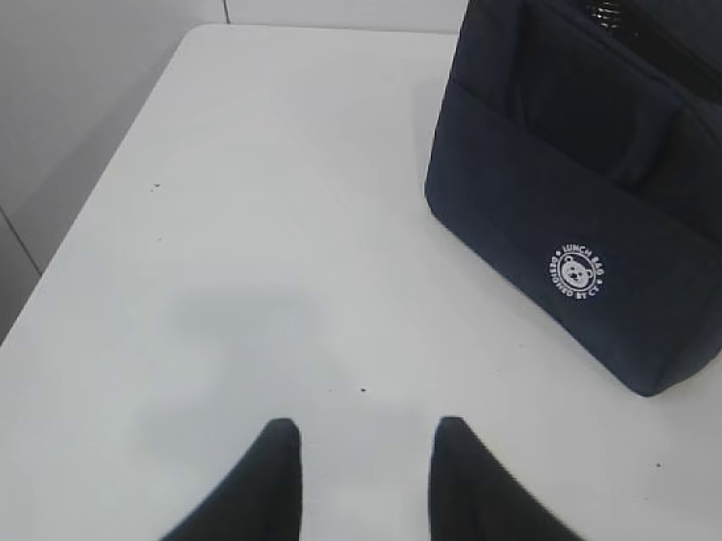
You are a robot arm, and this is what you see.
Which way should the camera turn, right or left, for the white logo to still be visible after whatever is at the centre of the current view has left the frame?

right

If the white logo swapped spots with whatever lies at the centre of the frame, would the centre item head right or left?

right

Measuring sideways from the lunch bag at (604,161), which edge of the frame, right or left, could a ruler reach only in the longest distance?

left

